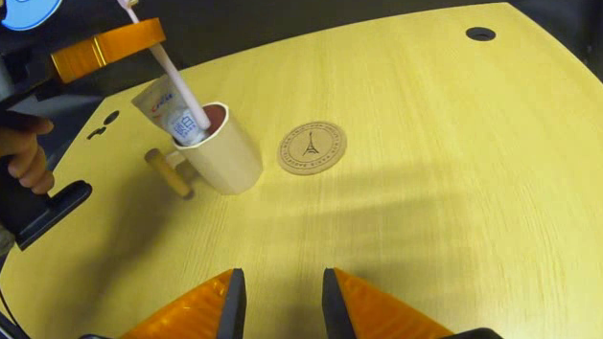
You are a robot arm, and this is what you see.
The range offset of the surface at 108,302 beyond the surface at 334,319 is 20.1 cm.
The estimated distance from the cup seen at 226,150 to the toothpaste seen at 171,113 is 7.9 cm.
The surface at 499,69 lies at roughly 35.7 cm from the camera.
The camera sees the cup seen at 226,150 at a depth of 34.2 cm.
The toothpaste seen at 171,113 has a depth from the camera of 30.3 cm.
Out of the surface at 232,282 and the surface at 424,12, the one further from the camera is the surface at 424,12.
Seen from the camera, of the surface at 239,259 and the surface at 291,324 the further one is the surface at 239,259.
